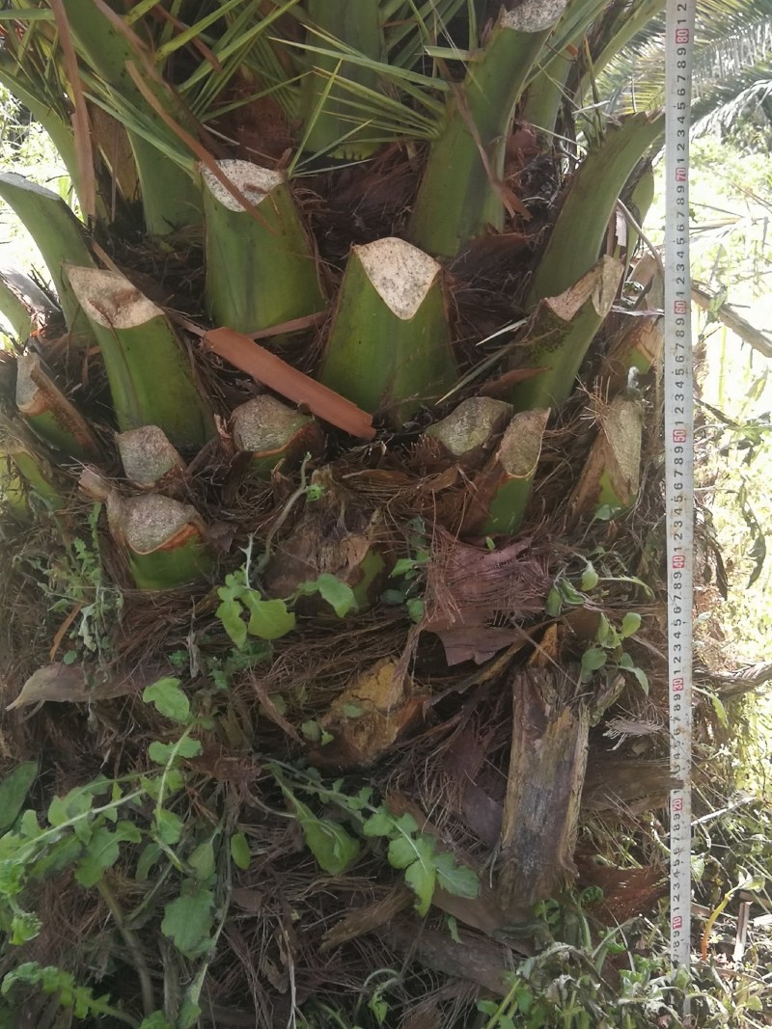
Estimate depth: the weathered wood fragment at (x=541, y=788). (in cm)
~89 centimeters
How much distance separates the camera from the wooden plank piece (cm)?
~89 centimeters
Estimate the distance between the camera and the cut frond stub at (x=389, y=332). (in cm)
~86 centimeters
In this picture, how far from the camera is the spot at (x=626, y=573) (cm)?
~96 centimeters
